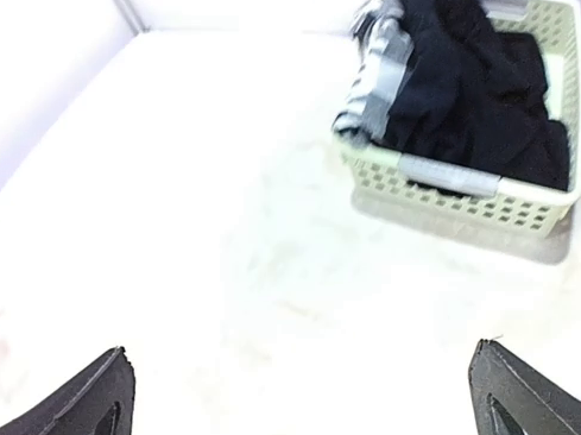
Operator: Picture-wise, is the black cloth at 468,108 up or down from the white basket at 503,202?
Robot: Up
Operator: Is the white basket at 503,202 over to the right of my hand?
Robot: Yep
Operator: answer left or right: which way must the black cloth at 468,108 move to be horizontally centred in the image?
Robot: Left
